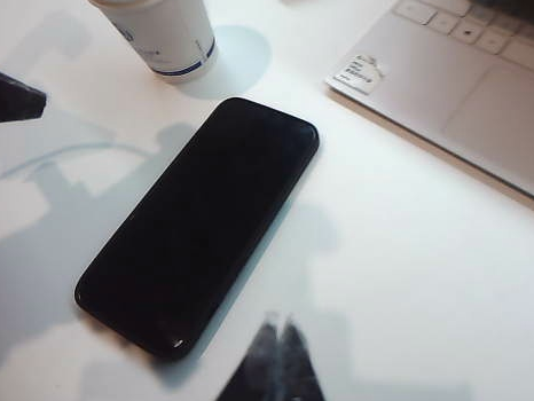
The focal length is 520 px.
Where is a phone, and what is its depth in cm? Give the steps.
Pixel: (198, 222)
Endpoints: (122, 335), (269, 108)
Apparent size = sqrt((269 - 122)^2 + (335 - 108)^2) = 270 px
Real size: about 16.1 cm
Depth = focal length * real size / apparent size = 520 * 16.1 / 270 = 31.0 cm
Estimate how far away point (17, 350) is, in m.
0.29
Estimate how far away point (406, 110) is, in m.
0.34
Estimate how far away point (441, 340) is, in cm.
26.4
